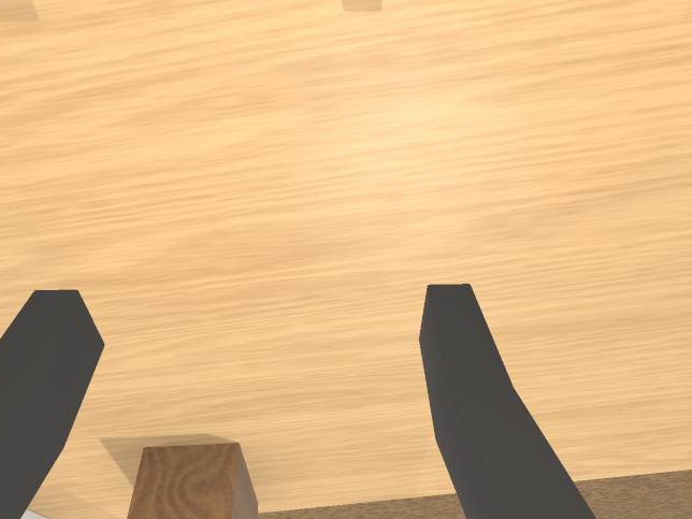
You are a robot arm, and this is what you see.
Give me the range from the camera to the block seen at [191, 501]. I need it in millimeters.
236 millimeters

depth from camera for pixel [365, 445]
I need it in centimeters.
26 centimeters

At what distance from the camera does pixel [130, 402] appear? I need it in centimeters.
23 centimeters

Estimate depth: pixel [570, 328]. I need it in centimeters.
20 centimeters

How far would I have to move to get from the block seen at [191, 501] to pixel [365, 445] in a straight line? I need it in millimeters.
87 millimeters

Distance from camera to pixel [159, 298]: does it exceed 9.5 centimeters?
yes

